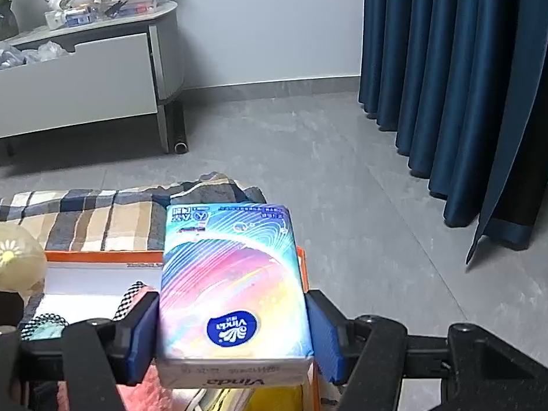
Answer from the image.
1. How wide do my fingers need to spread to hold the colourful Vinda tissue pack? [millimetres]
roughly 44 millimetres
